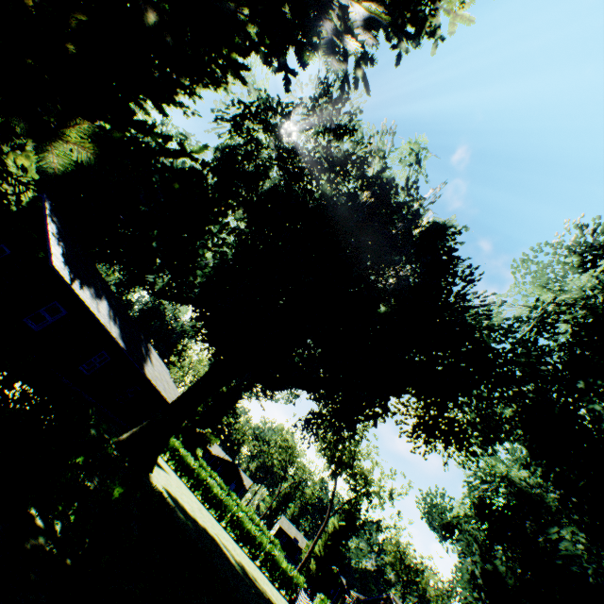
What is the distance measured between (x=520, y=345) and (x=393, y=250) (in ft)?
32.6

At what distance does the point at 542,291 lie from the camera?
1864cm

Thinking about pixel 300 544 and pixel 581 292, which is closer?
pixel 581 292

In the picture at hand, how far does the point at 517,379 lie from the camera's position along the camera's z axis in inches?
694

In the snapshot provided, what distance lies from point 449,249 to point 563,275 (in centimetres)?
755

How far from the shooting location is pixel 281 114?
17.0 meters

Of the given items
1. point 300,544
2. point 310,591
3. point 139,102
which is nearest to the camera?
point 139,102

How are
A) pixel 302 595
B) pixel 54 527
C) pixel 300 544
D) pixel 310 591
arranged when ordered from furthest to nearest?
pixel 300 544, pixel 310 591, pixel 302 595, pixel 54 527

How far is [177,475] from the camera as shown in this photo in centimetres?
2964

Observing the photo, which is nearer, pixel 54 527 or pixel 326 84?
pixel 54 527

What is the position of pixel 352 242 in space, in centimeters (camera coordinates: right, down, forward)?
(365, -433, 2184)

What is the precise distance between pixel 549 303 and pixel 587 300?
1777 millimetres

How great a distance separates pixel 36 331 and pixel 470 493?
33301mm

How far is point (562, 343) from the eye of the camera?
1742cm

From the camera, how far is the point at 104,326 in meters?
17.2

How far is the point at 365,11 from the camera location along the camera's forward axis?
3.02 meters

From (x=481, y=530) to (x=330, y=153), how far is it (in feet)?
107

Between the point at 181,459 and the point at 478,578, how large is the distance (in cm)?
2689

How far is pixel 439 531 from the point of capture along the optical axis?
27.3 metres

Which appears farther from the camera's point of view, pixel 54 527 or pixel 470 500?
pixel 470 500

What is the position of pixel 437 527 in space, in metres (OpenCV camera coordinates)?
(12.77, 21.22, 28.47)

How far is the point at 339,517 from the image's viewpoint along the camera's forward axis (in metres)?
51.5

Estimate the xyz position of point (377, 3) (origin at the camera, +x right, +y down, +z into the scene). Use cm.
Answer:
(79, -309, 312)
